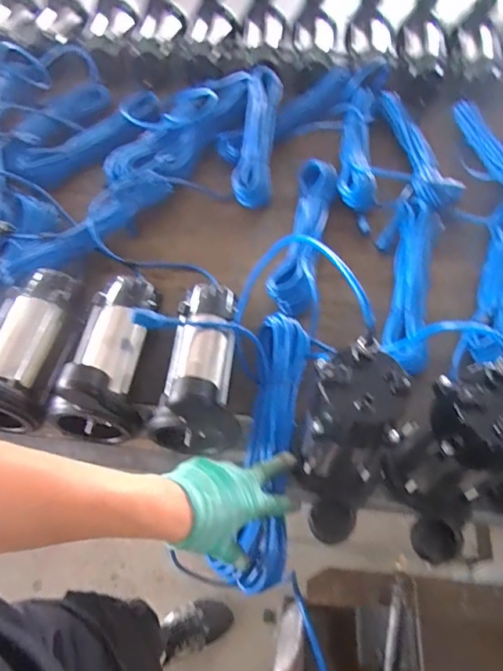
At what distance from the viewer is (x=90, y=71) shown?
42.10 inches

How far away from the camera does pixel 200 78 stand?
3.702 ft

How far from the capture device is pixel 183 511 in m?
0.452

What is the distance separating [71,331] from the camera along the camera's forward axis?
0.732 metres

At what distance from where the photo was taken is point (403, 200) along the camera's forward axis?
84.4 cm

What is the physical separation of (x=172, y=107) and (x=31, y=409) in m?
0.726

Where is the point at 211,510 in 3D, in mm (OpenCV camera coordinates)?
(-41, 180, 473)

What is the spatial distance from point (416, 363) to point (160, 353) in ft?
1.290

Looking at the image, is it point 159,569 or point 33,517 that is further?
point 159,569

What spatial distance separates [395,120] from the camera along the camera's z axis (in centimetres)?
92.0

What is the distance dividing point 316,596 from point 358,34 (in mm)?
1174

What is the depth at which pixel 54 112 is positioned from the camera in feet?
3.261

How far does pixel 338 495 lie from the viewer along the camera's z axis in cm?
59.5

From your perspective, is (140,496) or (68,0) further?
(68,0)

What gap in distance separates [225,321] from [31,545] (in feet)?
1.194

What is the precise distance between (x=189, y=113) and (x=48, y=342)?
609mm

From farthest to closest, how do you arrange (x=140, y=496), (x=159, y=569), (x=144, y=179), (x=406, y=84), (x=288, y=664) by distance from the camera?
(x=159, y=569) → (x=406, y=84) → (x=144, y=179) → (x=288, y=664) → (x=140, y=496)

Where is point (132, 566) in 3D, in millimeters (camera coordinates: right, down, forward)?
(-339, 658, 1310)

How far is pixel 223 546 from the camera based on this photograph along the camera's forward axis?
1.663 feet

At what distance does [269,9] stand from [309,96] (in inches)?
12.02

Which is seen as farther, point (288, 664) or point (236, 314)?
point (236, 314)

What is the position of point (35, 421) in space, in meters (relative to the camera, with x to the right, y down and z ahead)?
(-0.293, 0.117, 0.622)

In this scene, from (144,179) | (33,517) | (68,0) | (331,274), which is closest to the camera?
(33,517)
